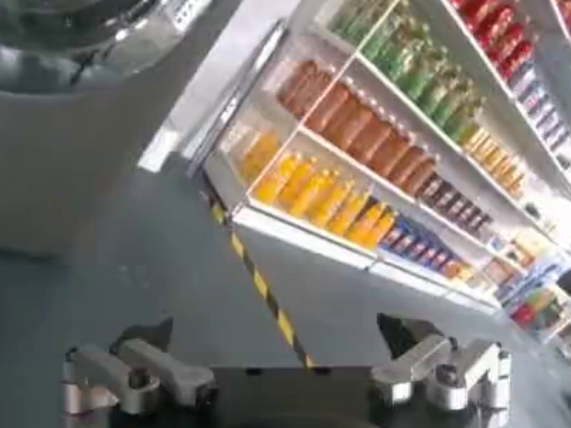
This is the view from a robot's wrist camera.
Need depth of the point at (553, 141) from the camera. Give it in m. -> 2.589 meters
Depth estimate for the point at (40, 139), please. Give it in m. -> 0.734 meters
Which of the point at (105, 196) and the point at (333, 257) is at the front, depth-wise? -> the point at (105, 196)
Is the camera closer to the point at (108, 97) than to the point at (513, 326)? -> yes
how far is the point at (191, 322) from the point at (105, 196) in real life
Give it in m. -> 0.385 meters
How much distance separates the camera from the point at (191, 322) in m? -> 1.089 meters
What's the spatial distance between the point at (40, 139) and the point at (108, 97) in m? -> 0.129 meters
